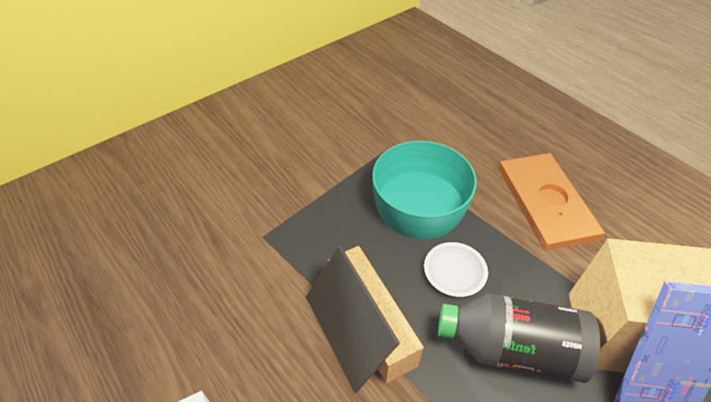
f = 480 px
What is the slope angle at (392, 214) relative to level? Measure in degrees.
85 degrees
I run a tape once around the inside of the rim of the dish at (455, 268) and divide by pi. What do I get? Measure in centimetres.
5.9 cm
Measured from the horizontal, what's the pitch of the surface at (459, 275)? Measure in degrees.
0 degrees
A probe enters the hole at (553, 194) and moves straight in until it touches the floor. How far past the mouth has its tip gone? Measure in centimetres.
1.0 cm
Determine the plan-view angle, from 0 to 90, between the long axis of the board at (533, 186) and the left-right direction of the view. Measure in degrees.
78 degrees
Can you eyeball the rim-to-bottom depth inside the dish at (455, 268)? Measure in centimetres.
0.9 cm
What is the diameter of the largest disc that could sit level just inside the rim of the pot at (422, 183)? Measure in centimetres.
11.5 cm
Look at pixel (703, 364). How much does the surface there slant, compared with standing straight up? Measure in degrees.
24 degrees
